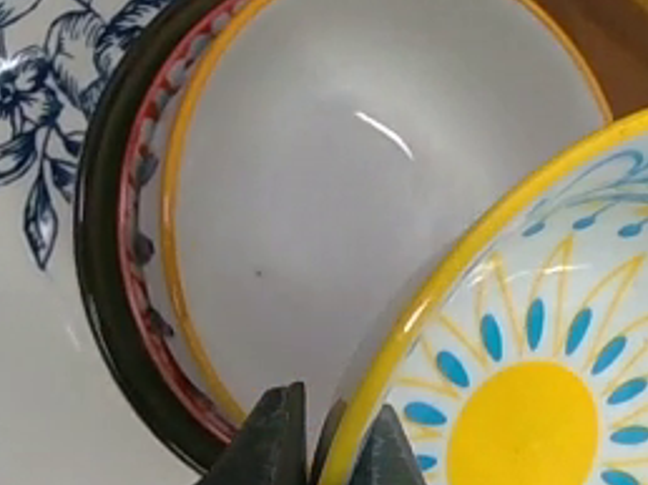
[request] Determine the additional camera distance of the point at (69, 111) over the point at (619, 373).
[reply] 9.0 cm
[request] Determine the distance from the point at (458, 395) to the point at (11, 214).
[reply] 14.4 cm
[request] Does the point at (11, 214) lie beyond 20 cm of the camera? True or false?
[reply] True
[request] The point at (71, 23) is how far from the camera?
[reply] 25.8 cm
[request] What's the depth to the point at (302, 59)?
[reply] 20.8 cm
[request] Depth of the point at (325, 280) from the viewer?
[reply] 23.2 cm
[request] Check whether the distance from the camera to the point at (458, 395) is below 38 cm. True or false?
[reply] True
